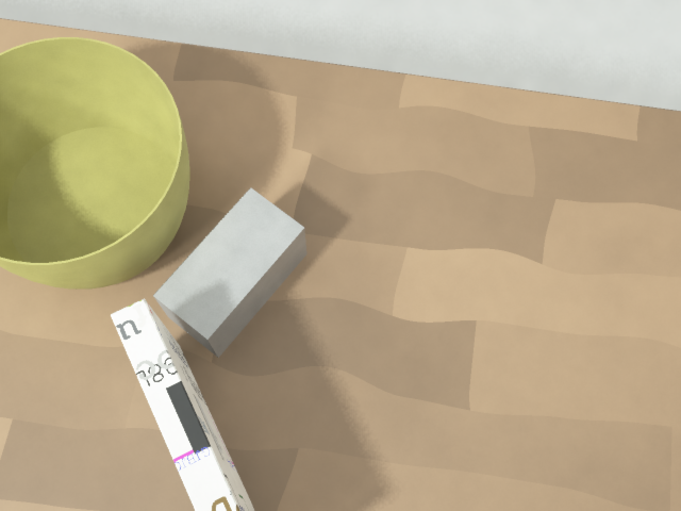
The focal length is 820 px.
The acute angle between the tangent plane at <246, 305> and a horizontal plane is 90°.
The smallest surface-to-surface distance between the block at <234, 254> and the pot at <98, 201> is 1.9 cm.
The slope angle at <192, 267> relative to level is 0°.
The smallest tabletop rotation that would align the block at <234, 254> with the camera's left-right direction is 52°.
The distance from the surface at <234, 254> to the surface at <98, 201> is 12.2 cm.
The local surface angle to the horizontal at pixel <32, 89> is 83°.
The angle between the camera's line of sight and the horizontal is 70°.
